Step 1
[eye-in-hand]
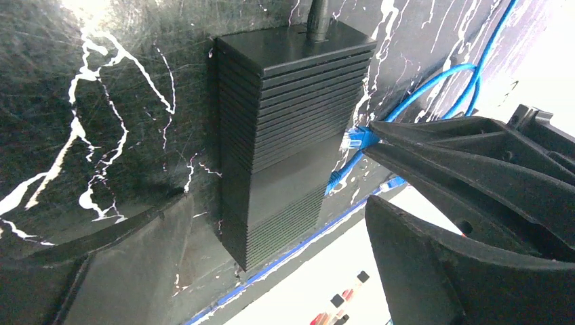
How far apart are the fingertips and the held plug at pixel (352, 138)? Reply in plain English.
The held plug at pixel (352, 138) is 2.8in away.
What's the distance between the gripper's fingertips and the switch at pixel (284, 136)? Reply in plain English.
About 1.5in from the switch at pixel (284, 136).
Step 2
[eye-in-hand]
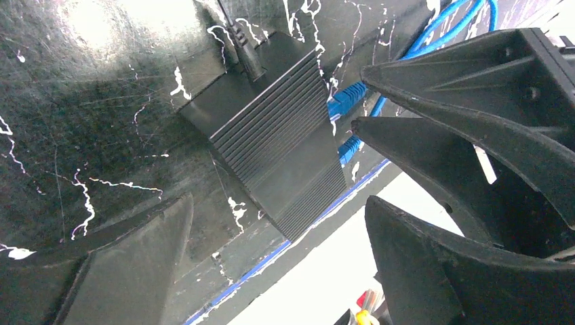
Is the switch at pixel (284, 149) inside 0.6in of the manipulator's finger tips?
no
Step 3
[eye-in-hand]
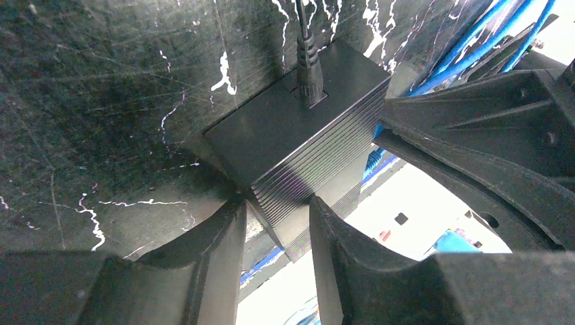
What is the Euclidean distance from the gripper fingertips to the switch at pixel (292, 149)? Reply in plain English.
The gap is 2.1in.
